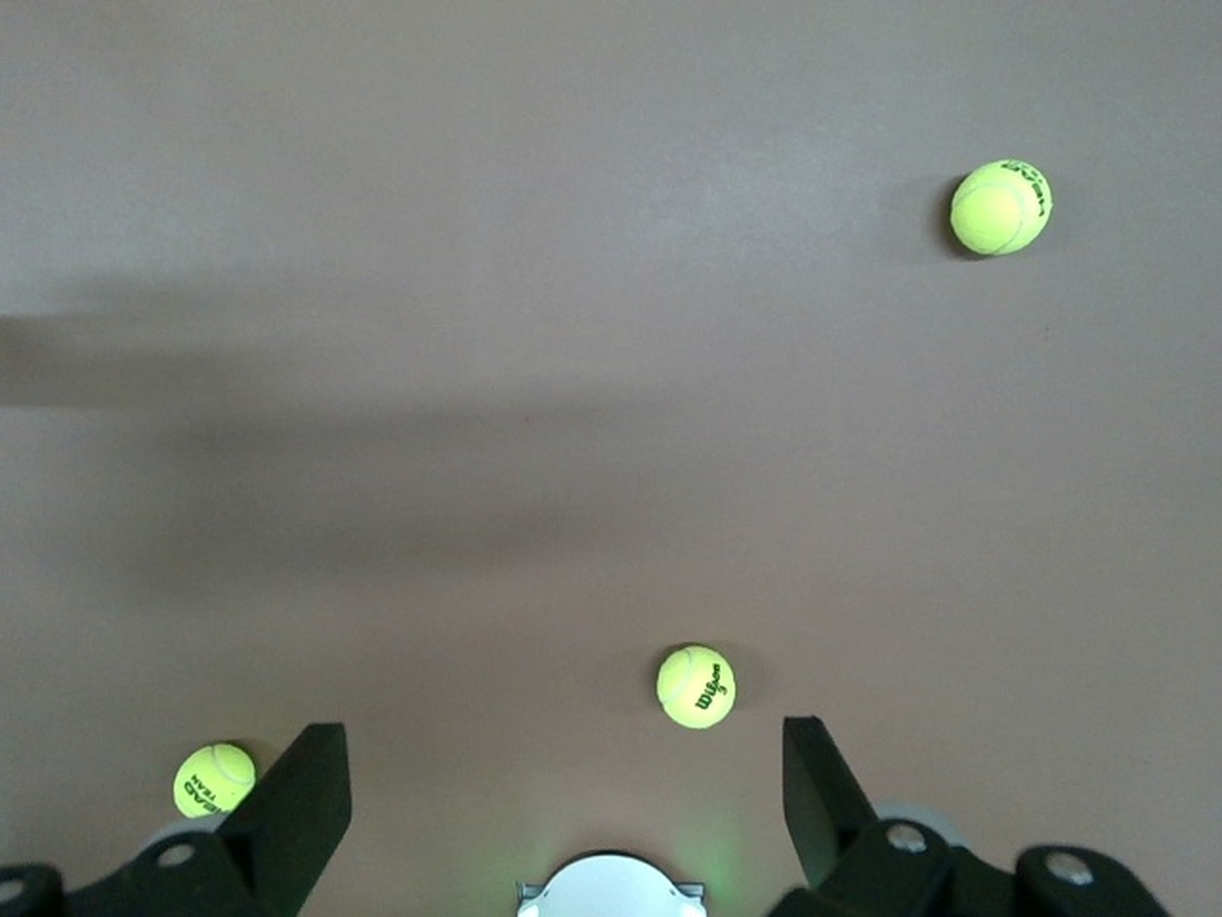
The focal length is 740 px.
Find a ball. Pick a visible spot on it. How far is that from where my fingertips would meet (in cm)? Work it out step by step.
Where the fingertips would meet: at (567, 730), depth ≈ 16.4 cm
Ball: at (1003, 201), depth ≈ 52.2 cm
Ahead = object depth - fingertip depth = 52.2 - 16.4 = 35.8 cm
Right of the fingertips ≈ 28.7 cm
Down from the fingertips ≈ -24.5 cm
Distance = √(ahead² + right² + down²) = √(35.8² + 28.7² + (-24.5)²) = 52.0 cm
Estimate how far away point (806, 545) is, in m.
0.645
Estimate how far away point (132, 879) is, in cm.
9.9
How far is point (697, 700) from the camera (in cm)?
62.0
